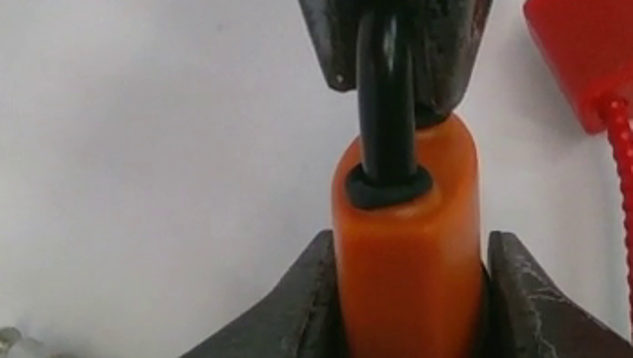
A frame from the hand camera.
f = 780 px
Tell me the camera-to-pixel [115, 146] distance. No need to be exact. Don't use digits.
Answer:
twenty-four centimetres
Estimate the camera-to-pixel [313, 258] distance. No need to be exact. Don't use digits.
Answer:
thirteen centimetres
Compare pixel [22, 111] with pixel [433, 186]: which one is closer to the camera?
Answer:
pixel [433, 186]
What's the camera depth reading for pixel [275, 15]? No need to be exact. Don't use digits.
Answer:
twenty-two centimetres
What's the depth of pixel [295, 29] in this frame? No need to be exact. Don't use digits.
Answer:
twenty-two centimetres
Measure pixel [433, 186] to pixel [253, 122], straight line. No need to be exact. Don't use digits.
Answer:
twelve centimetres
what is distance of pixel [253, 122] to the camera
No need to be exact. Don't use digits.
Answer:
twenty-one centimetres
